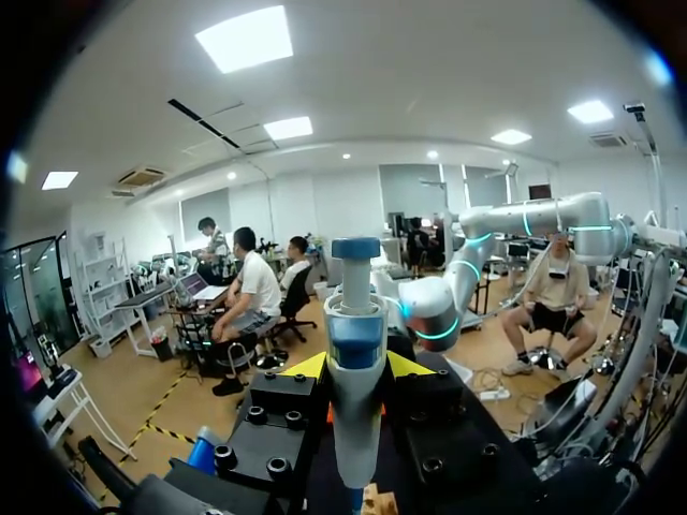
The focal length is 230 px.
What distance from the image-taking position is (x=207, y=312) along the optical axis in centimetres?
153.0

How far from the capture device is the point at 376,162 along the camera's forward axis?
4.890 metres

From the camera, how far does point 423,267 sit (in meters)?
4.703

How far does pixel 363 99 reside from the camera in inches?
80.59

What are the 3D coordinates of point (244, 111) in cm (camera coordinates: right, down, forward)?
(-117.1, -168.2, 180.0)

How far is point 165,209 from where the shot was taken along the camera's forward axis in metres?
4.283

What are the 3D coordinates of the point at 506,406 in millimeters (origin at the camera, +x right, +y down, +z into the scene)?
(1047, 950, 1089)

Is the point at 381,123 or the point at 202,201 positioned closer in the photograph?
the point at 381,123

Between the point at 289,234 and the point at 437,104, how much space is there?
4070mm

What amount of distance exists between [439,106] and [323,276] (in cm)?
340.7

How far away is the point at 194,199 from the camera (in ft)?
15.393

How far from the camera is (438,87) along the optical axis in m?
1.713

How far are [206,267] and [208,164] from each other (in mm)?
1917

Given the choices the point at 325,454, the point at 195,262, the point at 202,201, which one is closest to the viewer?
the point at 325,454

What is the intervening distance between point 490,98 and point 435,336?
2.875 meters

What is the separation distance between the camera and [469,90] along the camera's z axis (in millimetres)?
1679

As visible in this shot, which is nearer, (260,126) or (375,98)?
(375,98)

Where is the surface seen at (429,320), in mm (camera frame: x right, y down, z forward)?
(149, 102, 420)

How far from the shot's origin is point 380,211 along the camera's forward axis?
5.327 metres

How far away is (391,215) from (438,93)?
3543 millimetres

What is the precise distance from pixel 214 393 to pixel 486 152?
19.147ft

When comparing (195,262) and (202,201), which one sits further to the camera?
(202,201)

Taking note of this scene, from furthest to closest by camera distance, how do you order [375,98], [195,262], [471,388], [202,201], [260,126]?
[202,201]
[195,262]
[260,126]
[375,98]
[471,388]
